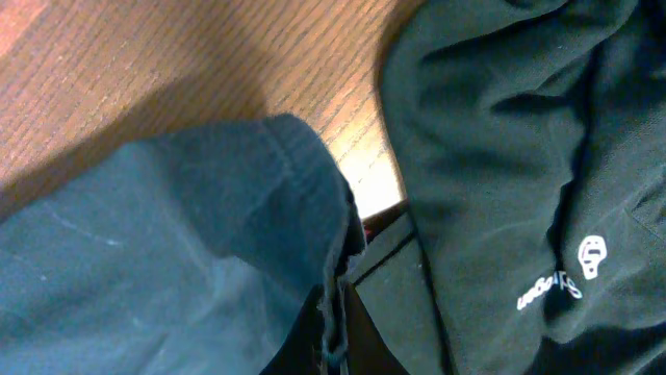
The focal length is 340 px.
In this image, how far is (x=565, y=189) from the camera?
0.163 meters

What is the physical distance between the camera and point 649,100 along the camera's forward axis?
135 millimetres

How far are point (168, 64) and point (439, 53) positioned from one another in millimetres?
129

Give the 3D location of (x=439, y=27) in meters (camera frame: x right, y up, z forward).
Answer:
(0.050, 0.072, 0.153)

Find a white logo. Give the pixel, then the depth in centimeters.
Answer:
(562,276), 19.6 centimeters

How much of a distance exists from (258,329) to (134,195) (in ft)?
0.327

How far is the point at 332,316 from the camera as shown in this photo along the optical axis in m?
0.077

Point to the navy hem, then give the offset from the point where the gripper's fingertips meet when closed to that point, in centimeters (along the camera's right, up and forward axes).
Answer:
[335,311], offset (0.2, 0.5, -1.6)

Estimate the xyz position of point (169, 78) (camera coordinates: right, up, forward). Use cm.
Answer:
(-7.8, 5.2, 16.3)

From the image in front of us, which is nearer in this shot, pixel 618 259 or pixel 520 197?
pixel 520 197

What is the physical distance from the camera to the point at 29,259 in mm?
178

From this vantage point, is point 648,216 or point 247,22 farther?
point 648,216

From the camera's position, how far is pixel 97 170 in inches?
6.71

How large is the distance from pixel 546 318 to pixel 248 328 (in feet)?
0.589

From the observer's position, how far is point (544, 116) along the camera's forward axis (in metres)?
0.148

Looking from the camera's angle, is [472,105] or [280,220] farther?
[280,220]

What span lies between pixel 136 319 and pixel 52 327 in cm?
4.4

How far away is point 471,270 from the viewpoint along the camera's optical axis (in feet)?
0.571

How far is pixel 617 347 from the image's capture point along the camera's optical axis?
20.3cm
